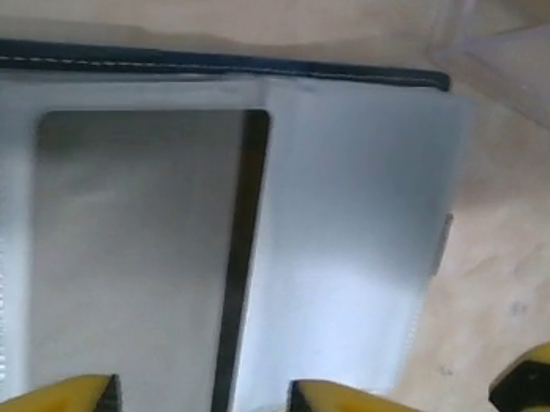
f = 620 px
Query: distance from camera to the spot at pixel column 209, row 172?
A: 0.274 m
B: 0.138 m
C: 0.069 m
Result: B
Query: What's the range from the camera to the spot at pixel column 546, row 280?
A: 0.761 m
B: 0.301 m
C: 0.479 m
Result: B
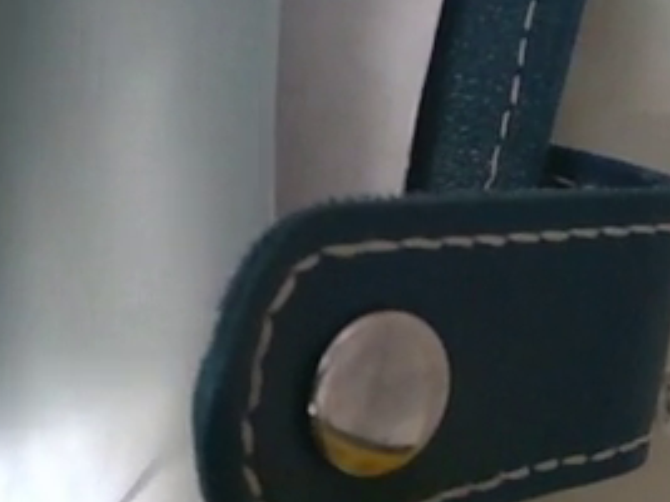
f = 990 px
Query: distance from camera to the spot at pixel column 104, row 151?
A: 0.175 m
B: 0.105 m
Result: B
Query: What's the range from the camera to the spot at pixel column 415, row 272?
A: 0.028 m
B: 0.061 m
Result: B
